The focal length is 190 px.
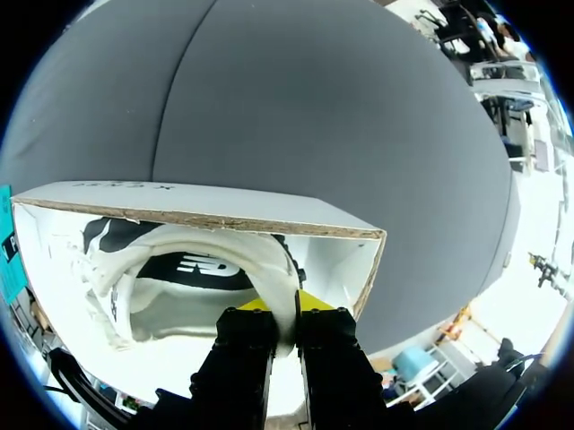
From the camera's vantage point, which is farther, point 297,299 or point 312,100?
point 312,100

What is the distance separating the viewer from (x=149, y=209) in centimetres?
6.5

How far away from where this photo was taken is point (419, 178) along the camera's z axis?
0.22 m

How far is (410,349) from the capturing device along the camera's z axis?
197.5 cm

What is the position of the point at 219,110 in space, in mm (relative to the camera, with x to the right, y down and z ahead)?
(-63, -101, 146)

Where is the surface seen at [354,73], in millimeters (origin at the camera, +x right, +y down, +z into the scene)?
(77, -168, 160)

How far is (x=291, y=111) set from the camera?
16.1cm

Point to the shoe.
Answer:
[180,286]

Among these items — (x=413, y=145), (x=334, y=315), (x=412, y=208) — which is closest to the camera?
(x=334, y=315)

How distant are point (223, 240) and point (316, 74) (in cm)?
18.4

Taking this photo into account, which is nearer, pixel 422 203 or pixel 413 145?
pixel 413 145

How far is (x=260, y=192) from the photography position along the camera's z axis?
0.17 meters

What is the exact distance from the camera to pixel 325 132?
173 millimetres

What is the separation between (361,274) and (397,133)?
7.40 inches

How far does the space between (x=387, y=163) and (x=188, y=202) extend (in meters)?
0.21

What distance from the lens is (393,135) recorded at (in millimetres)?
190

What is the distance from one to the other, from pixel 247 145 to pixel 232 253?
110 millimetres

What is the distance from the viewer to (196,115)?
142 mm
